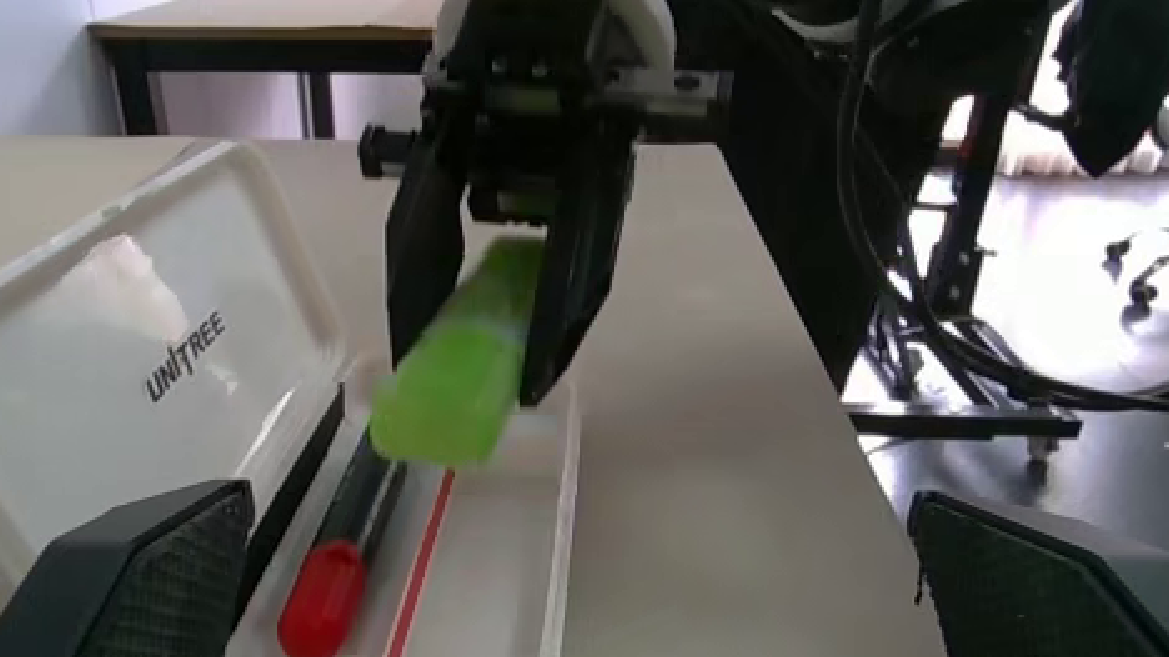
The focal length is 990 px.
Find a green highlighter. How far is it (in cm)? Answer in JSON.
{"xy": [443, 410], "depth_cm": 21.0}
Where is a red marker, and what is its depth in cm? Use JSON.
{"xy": [330, 585], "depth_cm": 24.4}
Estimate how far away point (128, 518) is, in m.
0.084
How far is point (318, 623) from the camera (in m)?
0.235
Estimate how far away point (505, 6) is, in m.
0.248
